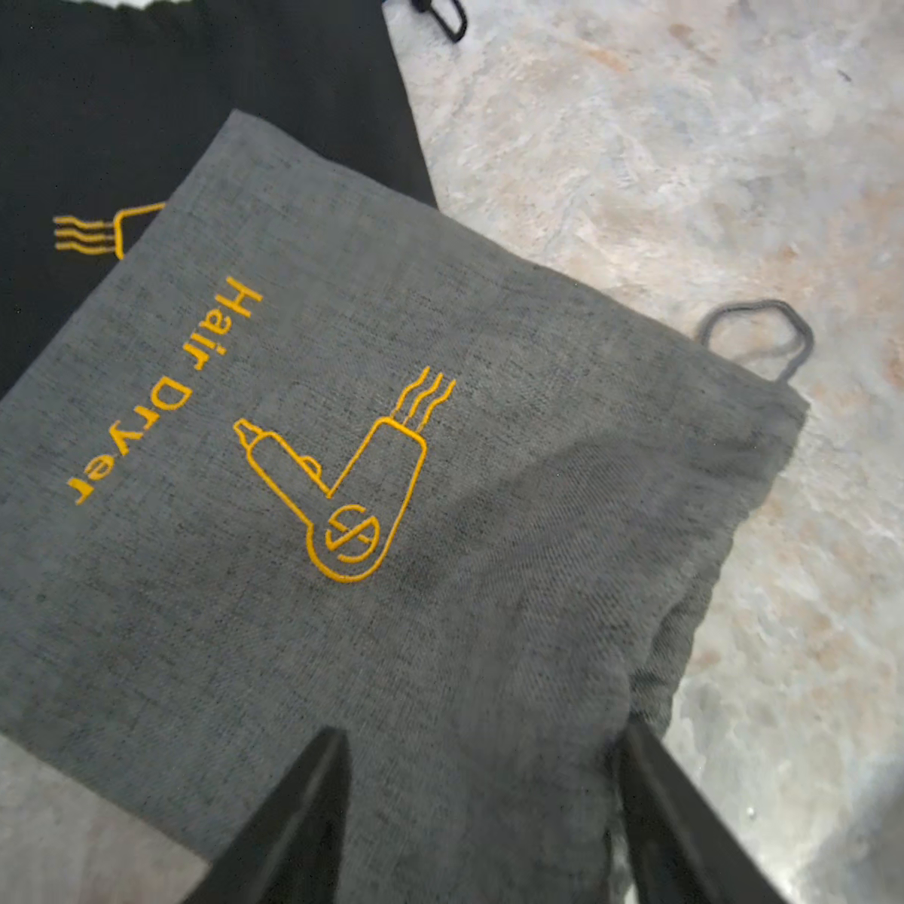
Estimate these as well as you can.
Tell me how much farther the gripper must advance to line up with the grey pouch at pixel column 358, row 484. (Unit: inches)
3.3
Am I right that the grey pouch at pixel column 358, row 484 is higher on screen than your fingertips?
yes
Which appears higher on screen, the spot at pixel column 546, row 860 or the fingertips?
the fingertips
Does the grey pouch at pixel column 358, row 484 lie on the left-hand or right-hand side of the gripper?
left
